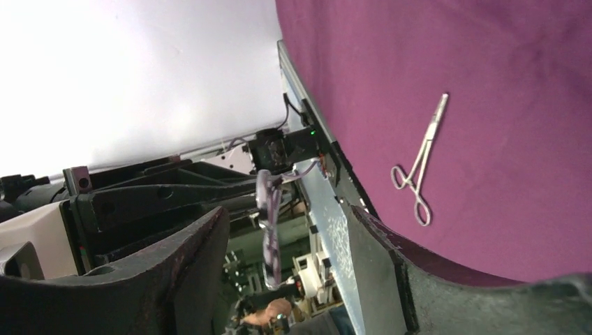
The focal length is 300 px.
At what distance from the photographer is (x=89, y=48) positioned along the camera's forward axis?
0.636 meters

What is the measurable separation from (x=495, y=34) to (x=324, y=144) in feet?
1.358

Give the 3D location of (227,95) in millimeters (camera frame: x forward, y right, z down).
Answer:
(836, -192, -206)

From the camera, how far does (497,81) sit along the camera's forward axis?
0.165m

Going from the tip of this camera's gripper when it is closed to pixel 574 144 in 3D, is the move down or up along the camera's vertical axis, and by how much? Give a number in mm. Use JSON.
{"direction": "up", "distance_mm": 32}

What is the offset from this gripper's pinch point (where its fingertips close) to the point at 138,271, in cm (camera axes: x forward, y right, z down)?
(-7.9, -3.3, 0.3)

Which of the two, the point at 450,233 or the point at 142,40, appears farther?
the point at 142,40

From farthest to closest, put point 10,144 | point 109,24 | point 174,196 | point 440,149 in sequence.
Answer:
point 10,144
point 109,24
point 440,149
point 174,196

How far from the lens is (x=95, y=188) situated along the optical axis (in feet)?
0.598

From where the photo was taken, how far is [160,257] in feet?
0.269

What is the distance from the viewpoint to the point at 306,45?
1.693ft

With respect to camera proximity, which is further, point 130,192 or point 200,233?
point 130,192

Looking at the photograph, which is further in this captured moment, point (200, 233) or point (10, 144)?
point (10, 144)

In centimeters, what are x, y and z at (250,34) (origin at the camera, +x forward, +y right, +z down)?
(71.9, -11.0, -32.3)

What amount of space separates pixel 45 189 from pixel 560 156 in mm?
340

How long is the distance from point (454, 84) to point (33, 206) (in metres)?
0.315

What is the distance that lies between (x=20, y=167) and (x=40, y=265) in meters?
0.901

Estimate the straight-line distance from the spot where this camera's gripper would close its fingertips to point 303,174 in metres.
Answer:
0.571

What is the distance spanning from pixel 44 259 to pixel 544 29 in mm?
270

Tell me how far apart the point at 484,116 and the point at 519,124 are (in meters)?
0.024

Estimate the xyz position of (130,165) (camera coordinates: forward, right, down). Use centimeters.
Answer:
(21.2, -11.7, -0.3)

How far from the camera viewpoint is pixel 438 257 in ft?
0.284

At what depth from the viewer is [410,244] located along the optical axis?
95mm

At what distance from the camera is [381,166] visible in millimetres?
360

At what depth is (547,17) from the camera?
13.1cm

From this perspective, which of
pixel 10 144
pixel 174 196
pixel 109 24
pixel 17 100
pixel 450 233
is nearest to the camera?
pixel 174 196

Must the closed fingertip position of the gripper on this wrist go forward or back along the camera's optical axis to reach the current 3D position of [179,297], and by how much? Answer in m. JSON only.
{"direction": "back", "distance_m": 0.066}
